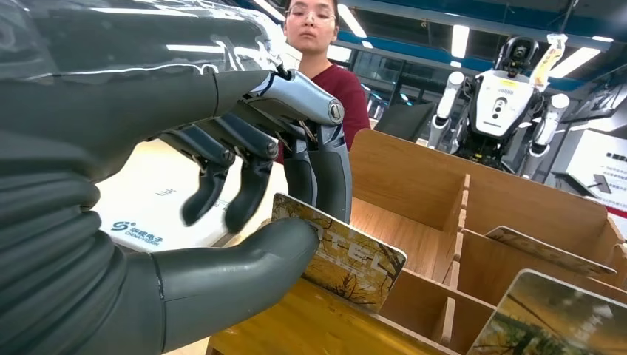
Prompt: please estimate depth for pixel (525, 45)
Report lengths in m. Round it.
Response: 1.9 m

